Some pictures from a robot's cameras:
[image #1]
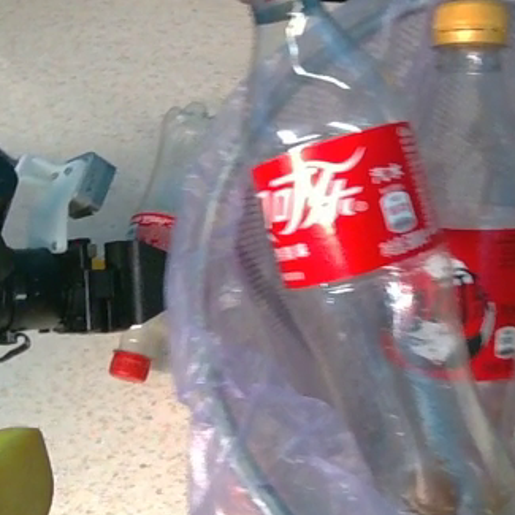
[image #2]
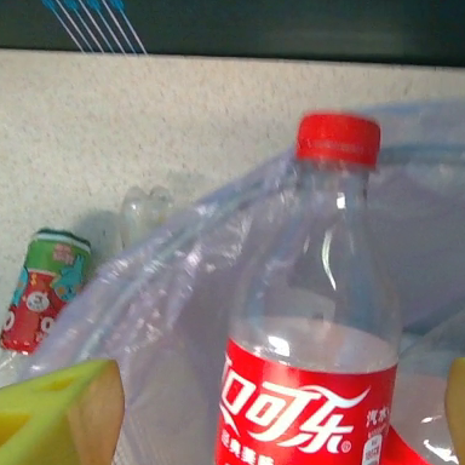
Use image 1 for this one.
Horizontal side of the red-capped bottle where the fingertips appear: left
